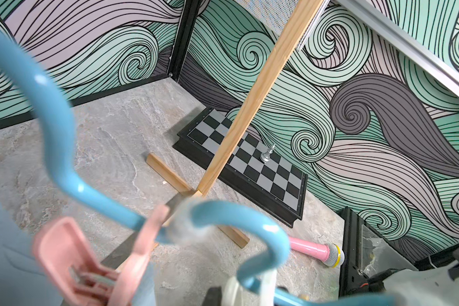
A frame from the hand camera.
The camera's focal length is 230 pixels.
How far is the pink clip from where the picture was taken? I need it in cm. Roughly 8.5 cm
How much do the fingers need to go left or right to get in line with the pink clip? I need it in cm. 5.0 cm to the left
